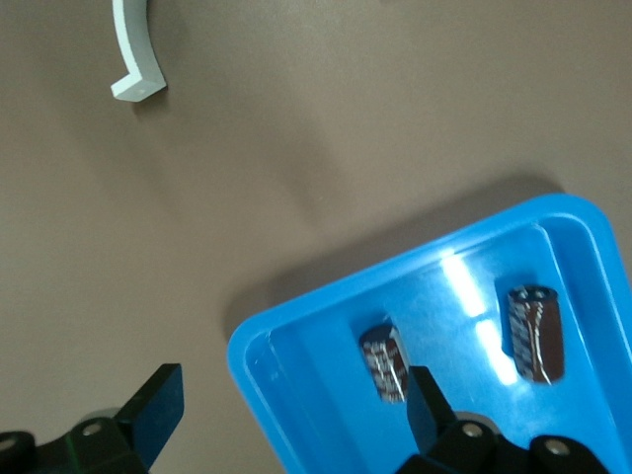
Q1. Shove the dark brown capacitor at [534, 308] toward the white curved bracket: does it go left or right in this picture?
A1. left

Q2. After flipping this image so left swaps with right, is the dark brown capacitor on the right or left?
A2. left

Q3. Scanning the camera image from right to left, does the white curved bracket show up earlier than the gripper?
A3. no

